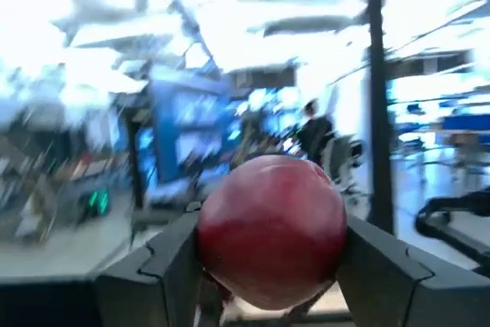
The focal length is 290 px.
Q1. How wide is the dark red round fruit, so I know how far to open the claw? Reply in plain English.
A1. Roughly 1.7 inches.

